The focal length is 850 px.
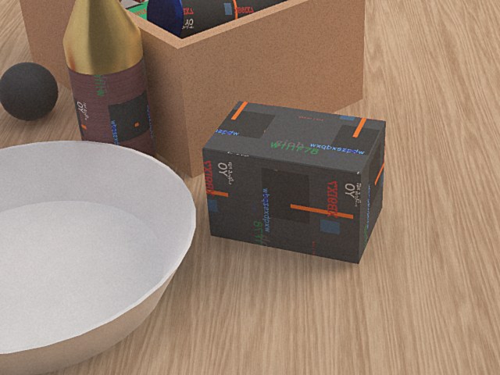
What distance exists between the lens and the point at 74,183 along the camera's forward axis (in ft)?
2.277

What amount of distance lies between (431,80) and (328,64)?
132 mm

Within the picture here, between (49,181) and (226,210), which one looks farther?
(49,181)

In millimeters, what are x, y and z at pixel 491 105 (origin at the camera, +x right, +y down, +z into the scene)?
(225, -77, 794)

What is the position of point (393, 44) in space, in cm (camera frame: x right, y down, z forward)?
(15.4, -15.4, 91.2)

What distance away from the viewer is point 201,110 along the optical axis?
2.276 ft

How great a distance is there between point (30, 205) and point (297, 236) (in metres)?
0.226

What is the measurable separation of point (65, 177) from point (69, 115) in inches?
5.64

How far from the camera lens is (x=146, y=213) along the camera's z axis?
26.15 inches

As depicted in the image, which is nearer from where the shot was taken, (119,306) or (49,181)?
(119,306)

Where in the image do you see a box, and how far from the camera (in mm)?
(295, 180), 594 mm

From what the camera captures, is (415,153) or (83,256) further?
(415,153)

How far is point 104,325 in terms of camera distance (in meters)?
0.516

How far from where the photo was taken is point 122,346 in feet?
1.841

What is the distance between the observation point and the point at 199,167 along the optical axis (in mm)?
720

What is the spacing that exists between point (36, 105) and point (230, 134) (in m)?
0.250

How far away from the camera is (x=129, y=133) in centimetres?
68.8

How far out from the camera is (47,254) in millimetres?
639
